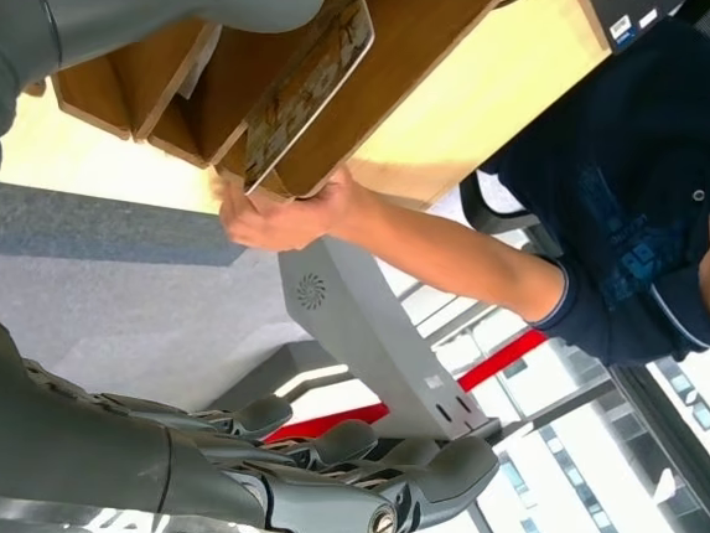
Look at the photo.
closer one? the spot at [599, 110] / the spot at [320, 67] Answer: The spot at [320, 67]
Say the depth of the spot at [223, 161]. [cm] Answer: About 18.4 centimetres
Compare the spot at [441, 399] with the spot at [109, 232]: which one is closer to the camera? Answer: The spot at [441, 399]
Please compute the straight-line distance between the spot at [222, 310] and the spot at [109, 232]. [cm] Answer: About 79.4 centimetres
